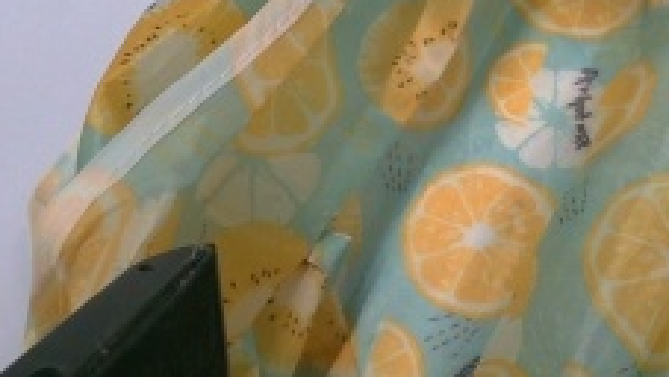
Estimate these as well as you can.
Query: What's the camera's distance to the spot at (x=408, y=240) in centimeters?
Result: 21.2
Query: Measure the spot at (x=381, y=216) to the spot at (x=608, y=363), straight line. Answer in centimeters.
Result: 9.2
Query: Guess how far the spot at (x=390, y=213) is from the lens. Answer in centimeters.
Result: 21.4
